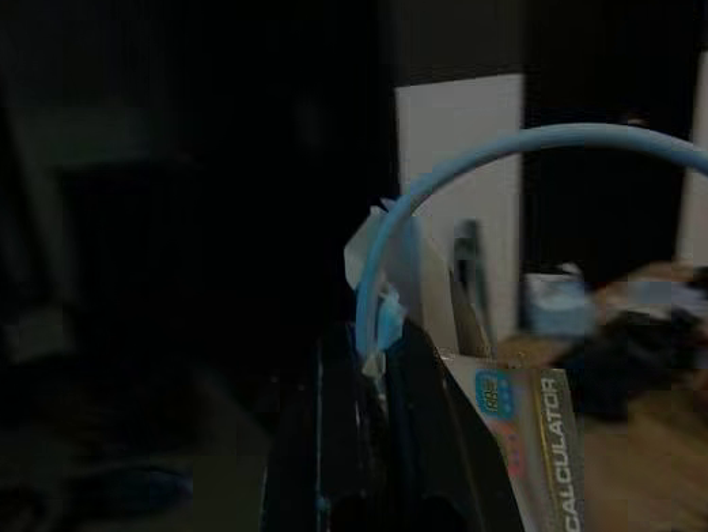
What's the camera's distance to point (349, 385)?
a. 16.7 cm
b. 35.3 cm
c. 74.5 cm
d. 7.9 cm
d
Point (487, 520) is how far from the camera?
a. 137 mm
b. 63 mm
b
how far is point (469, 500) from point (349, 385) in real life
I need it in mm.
22 mm
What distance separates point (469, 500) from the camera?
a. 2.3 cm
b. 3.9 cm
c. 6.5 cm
c
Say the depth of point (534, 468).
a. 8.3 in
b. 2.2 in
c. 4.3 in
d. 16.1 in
c
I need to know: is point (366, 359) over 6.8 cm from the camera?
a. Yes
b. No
a
